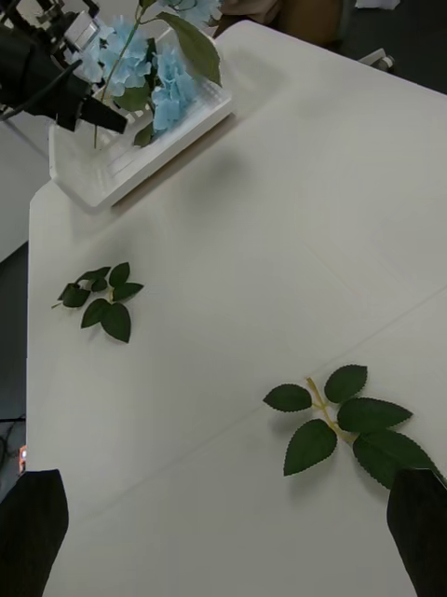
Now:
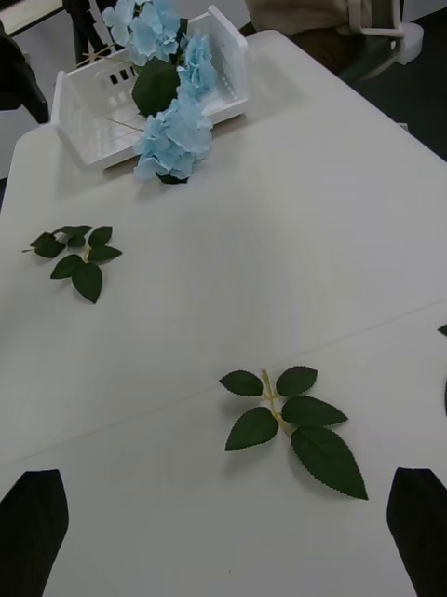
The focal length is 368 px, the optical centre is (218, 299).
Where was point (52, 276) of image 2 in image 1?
[82, 325]
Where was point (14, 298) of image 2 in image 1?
[54, 353]
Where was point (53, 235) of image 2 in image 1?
[77, 284]
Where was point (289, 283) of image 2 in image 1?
[315, 277]
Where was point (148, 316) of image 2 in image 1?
[180, 345]
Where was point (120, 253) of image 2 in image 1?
[142, 286]
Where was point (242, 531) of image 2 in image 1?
[322, 561]
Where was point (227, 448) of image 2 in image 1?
[286, 472]
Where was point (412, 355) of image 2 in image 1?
out of view
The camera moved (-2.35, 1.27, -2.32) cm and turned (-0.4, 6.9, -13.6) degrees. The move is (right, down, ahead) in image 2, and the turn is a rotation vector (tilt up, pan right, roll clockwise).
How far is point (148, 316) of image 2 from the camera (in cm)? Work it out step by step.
In image 1: (180, 345)
Lens distortion: small
Without the rotation = (180, 345) rotated by (0.4, -6.9, 13.6) degrees = (125, 328)
Disparity in x = 125 - 148 = -23 px
Pixels from centre = 125 - 218 = -93 px
Depth = (focal length * move right - pixels from centre * move ahead) / disparity = (368 * (-2.35) - (-93) * (-2.32)) / (-23) = (-864.8 - 215.76) / (-23) = -1080.56 / (-23) = 47.0 cm
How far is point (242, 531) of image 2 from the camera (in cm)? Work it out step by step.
In image 1: (322, 561)
Lens distortion: small
Without the rotation = (322, 561) rotated by (0.4, -6.9, 13.6) degrees = (213, 565)
Disparity in y = 565 - 531 = 34 px
Pixels from centre = 565 - 299 = 266 px
Depth = (focal length * move down - pixels from centre * move ahead) / disparity = (368 * 1.27 - 266 * (-2.32)) / 34 = (467.36 - (-617.12)) / 34 = 1084.48 / 34 = 31.9 cm
